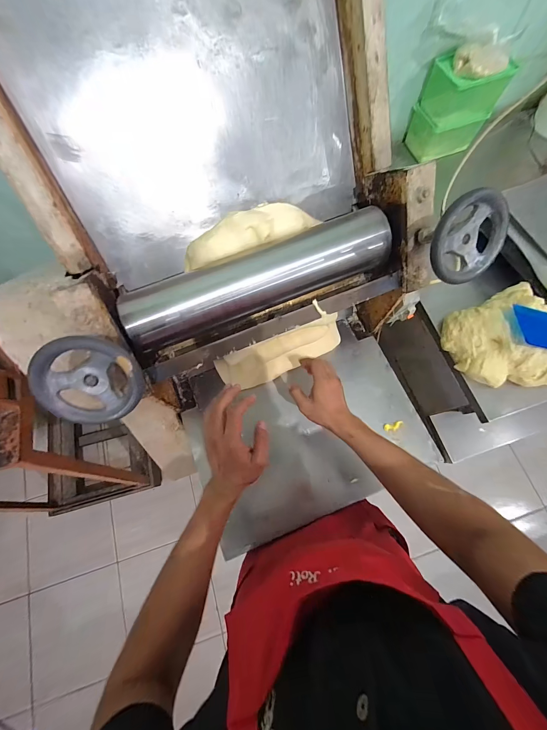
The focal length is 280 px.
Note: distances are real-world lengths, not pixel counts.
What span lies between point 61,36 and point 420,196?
56.9 centimetres

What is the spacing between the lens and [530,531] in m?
1.41

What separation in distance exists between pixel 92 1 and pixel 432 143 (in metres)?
0.88

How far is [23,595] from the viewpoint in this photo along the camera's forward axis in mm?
1285

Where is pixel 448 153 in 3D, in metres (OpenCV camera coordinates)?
(0.552, -0.667, 0.869)

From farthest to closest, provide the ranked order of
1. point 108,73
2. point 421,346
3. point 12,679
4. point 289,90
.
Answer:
point 12,679
point 421,346
point 289,90
point 108,73

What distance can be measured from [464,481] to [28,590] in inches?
89.80

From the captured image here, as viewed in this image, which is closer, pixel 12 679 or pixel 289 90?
pixel 289 90

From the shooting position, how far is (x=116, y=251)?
0.51 m

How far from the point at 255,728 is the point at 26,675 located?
1.84m

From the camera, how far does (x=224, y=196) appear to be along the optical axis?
1.702 ft

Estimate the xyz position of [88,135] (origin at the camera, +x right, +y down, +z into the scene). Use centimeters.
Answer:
(-29.2, -36.1, 43.5)

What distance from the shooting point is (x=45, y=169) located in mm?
425

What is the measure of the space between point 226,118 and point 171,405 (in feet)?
1.84

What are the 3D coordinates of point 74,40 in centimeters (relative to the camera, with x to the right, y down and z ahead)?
(-28.3, -46.1, 39.2)

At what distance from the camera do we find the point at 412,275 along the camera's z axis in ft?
1.69

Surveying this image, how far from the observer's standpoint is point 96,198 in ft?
1.53

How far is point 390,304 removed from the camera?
0.62 meters

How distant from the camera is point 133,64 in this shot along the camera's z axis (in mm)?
416

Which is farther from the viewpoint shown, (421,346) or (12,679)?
(12,679)

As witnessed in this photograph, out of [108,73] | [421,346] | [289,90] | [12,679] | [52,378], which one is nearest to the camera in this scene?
[52,378]

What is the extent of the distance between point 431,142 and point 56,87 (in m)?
0.95

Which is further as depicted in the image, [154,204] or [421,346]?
[421,346]
